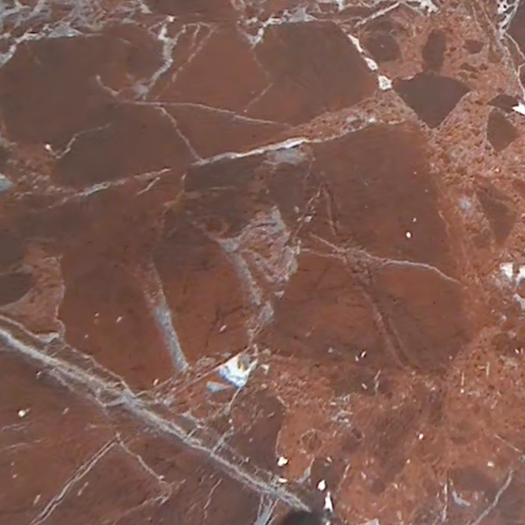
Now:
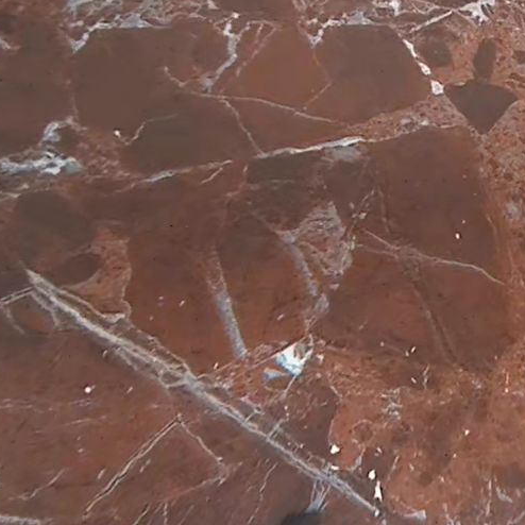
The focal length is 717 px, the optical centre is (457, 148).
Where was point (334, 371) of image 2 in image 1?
[280, 381]
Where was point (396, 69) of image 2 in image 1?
[341, 65]
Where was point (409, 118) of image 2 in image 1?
[355, 115]
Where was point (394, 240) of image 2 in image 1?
[342, 243]
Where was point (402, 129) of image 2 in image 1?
[348, 127]
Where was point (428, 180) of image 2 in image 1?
[377, 178]
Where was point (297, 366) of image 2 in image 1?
[241, 377]
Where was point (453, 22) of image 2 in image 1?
[400, 14]
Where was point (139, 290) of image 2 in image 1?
[74, 308]
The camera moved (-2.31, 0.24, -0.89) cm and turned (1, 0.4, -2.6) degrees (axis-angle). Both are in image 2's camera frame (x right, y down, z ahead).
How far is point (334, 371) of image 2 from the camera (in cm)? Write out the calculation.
Match in image 1: (280, 381)
Lens distortion: small, but non-square pixels can throw off triangulation
Depth by eye ≈ 26.0 cm
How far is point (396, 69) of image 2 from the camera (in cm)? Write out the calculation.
Match in image 1: (341, 65)
Lens distortion: small
With the camera's turn undone = (341, 65) rotated by (-1, -0.4, 2.6) degrees = (340, 72)
Disparity in x = 340 - 396 = -56 px
Pixels from centre = 340 - 457 = -117 px
Depth = (focal length · move right - pixels from centre · move ahead) / disparity = (717 · (-2.31) - (-117) · (-0.89)) / (-56) = (-1656.27 - 104.13) / (-56) = -1760.4 / (-56) = 31.4 cm
